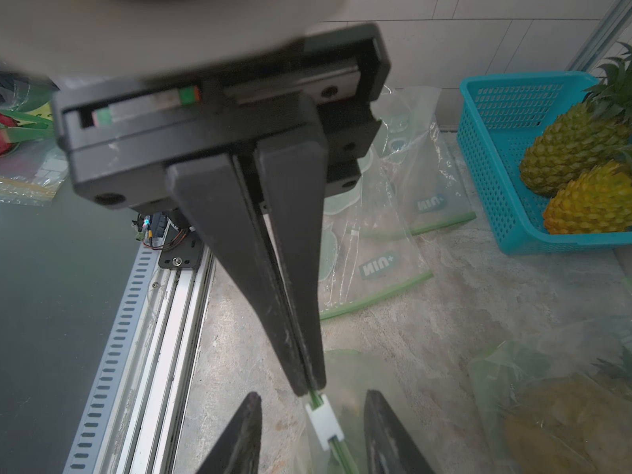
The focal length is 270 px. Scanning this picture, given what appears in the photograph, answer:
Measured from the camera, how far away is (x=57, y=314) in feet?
1.436

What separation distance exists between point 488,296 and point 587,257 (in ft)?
0.658

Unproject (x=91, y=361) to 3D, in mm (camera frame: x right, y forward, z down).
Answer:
(-353, 401, 182)

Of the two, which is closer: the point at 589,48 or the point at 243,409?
the point at 243,409

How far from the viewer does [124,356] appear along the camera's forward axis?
1.324ft

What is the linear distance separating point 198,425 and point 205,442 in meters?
0.023

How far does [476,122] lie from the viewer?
19.61 inches

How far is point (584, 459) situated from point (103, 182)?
0.424m

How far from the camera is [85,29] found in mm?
48

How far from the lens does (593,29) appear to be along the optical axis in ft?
1.700

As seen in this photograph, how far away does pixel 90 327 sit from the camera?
0.428 meters

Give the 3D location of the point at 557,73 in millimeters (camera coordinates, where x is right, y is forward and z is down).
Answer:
(460, 531, -289)

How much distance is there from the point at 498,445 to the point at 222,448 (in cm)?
43.0

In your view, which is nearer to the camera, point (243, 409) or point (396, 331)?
point (243, 409)

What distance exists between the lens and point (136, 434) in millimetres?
354

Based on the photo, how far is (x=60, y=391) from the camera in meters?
0.380

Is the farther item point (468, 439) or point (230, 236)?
point (468, 439)

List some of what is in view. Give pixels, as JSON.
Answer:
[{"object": "white slider", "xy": [324, 419]}, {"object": "green zip strip", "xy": [338, 450]}]
